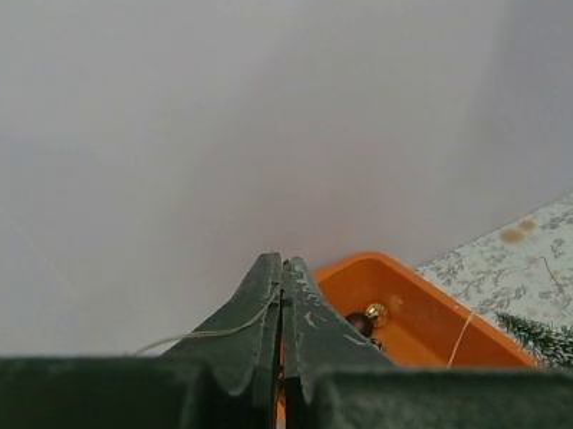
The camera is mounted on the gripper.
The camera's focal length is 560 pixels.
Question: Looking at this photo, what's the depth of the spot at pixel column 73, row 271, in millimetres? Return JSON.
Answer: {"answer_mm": 735}

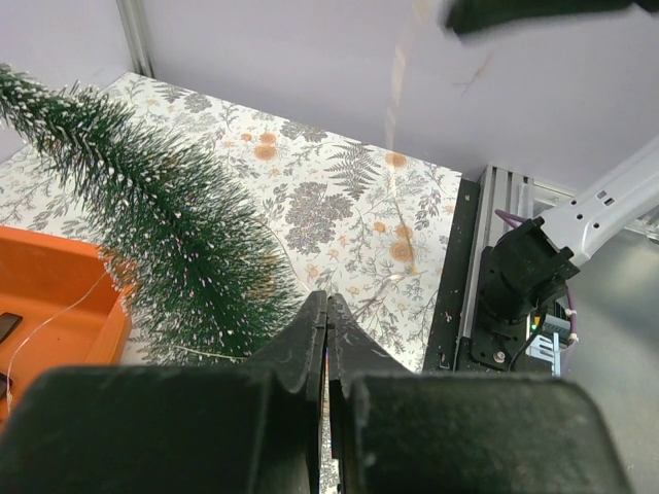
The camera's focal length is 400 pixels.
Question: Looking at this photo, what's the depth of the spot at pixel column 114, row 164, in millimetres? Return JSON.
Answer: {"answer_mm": 171}

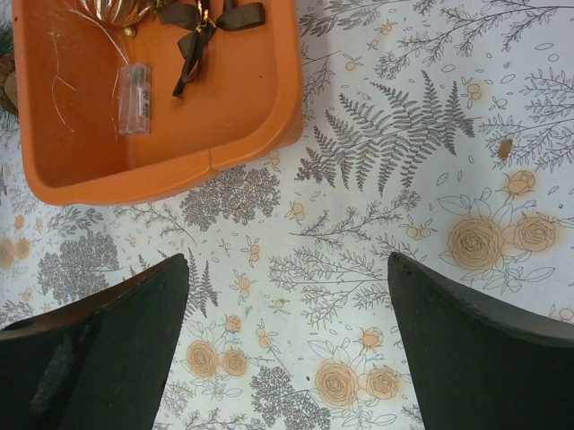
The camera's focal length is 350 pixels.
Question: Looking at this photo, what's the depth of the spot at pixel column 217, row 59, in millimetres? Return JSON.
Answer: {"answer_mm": 367}

